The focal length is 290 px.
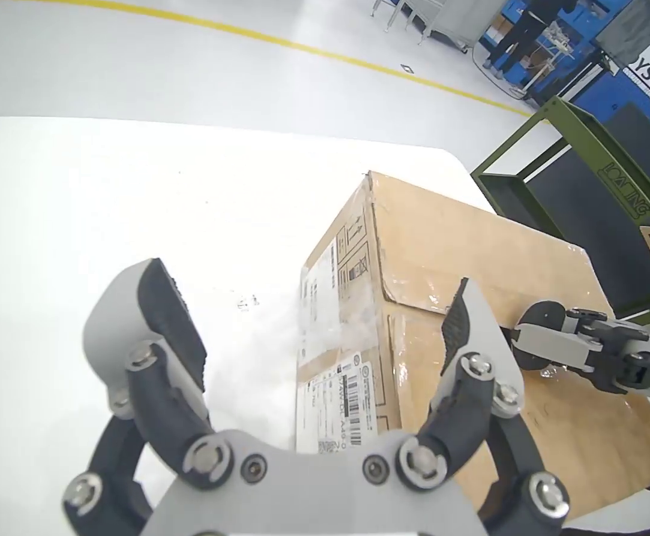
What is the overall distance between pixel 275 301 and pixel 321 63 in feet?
7.670

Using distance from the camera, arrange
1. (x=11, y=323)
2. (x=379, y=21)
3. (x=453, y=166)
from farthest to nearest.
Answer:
(x=379, y=21)
(x=453, y=166)
(x=11, y=323)

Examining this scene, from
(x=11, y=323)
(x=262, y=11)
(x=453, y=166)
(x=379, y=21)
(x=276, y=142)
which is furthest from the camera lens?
(x=379, y=21)

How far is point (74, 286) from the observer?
0.254 meters

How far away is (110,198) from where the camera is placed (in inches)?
12.10

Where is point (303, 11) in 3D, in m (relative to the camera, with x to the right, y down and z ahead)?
(-0.190, -2.276, 2.430)

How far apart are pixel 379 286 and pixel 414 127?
2360mm

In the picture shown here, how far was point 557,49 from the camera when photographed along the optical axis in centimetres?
377.5

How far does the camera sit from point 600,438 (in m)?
0.224

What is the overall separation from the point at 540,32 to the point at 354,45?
317.8 cm

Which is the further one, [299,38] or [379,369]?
[299,38]

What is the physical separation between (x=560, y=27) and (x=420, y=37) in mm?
2353

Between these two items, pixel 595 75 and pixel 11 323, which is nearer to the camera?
pixel 11 323

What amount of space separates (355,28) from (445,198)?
3.380 meters

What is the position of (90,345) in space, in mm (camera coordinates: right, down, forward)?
(-62, 21, 72)

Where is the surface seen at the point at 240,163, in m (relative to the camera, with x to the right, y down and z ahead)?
(-0.122, -0.151, 0.410)

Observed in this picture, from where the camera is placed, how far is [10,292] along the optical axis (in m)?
0.230

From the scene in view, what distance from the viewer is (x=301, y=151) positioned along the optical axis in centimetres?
47.8

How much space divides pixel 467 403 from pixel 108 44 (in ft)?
6.479

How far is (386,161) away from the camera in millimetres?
568

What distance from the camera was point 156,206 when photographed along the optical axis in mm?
326

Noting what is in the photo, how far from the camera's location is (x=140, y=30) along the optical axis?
4.658 feet

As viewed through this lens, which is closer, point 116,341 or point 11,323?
point 116,341
